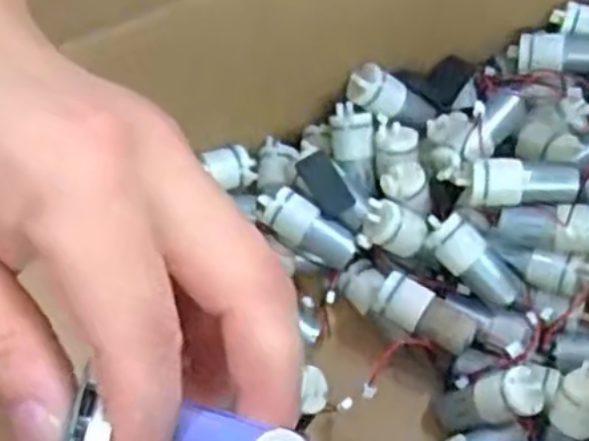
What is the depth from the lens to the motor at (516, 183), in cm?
48.1
